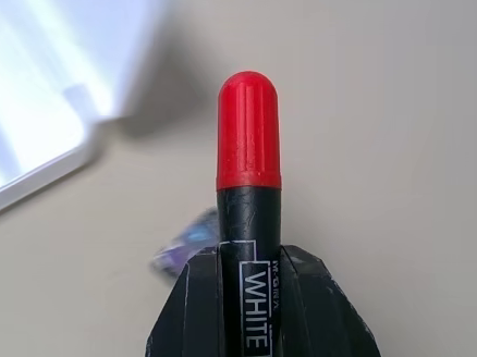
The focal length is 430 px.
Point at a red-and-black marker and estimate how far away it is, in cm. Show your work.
Pixel: (248, 182)
Opposite edges: (221, 257), (277, 256)
Size in pixels = sqrt((277 - 221)^2 + (257 - 256)^2) = 56 px
True size: about 1.5 cm
Depth = focal length * true size / size in pixels = 430 * 1.5 / 56 = 11.5 cm
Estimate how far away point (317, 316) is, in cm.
8.9
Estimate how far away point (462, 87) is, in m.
0.260
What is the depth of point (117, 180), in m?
0.227
